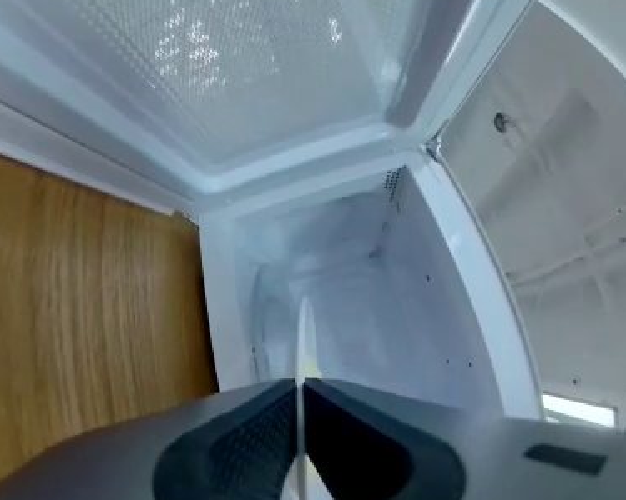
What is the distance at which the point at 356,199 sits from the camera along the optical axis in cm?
28.3

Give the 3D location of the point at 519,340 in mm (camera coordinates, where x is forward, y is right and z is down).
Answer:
(165, 166, 70)

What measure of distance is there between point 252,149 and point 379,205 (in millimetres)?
173

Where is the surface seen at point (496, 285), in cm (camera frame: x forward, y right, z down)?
(18.2, 15.0, 2.8)

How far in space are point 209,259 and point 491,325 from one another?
0.809 feet

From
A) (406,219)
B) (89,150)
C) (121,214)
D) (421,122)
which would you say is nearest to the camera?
(89,150)

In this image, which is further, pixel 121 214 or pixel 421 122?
pixel 421 122

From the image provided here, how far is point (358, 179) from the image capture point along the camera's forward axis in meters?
0.237

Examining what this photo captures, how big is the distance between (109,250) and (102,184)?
0.045 meters

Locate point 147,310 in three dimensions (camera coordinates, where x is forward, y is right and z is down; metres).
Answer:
(0.148, -0.112, 0.041)

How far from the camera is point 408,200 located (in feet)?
0.822

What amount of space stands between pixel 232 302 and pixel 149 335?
0.250ft

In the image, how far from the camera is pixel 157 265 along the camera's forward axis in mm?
174

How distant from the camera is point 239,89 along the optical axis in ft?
0.395

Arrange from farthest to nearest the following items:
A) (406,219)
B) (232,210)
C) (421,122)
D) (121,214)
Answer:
(406,219) > (232,210) > (421,122) > (121,214)

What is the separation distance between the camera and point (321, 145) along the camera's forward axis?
19.3 centimetres

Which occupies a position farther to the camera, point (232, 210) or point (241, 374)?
point (232, 210)

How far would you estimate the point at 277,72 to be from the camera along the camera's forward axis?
0.117 meters

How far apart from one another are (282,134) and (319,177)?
0.220 feet

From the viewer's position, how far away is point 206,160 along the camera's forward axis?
6.74 inches

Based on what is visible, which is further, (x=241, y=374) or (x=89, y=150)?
(x=241, y=374)

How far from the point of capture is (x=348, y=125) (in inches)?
7.15

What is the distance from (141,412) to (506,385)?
255mm
